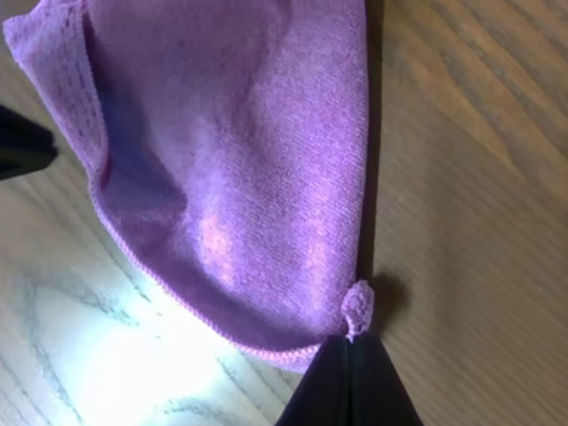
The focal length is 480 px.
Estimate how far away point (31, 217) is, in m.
0.263
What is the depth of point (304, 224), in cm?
22.9
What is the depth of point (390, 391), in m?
0.069
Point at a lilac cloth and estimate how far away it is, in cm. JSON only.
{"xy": [186, 44], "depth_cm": 23.0}
